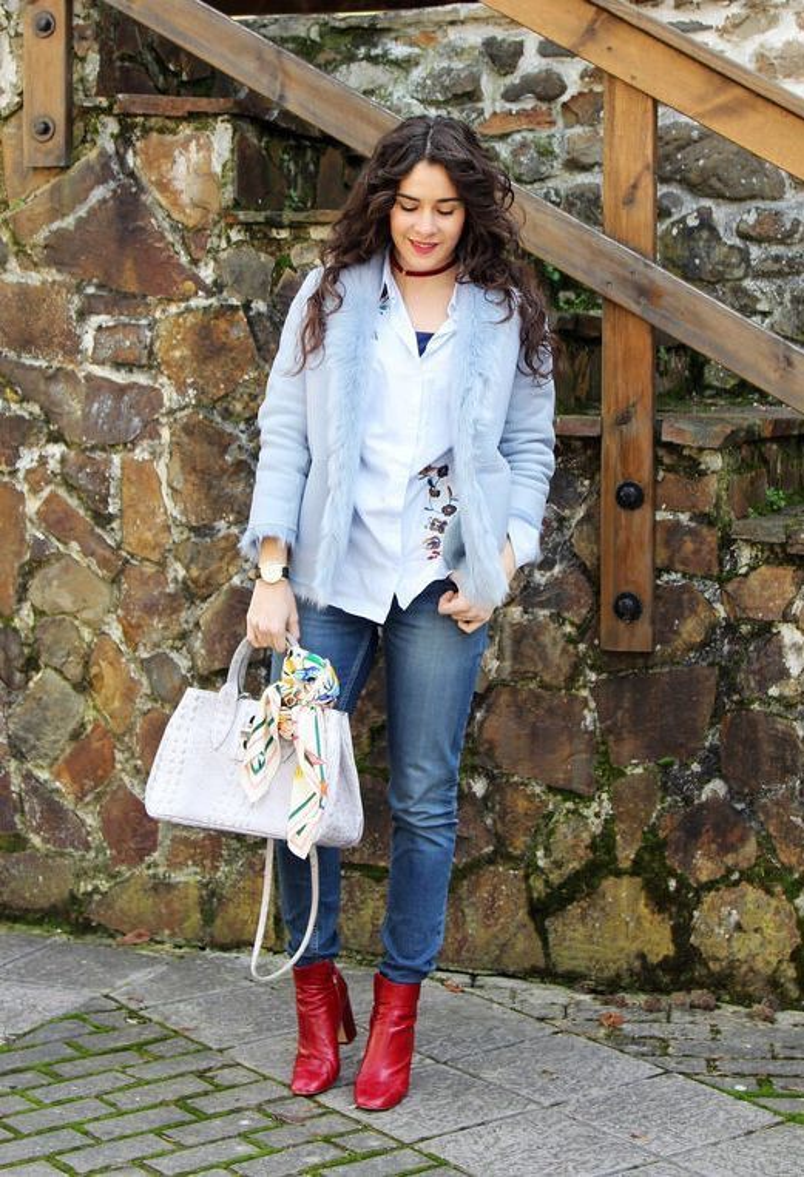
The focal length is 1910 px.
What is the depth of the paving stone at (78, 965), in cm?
450.4
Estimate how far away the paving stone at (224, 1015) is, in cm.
416.4
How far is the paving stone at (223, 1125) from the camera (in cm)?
353.9
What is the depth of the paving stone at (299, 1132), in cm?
352.0
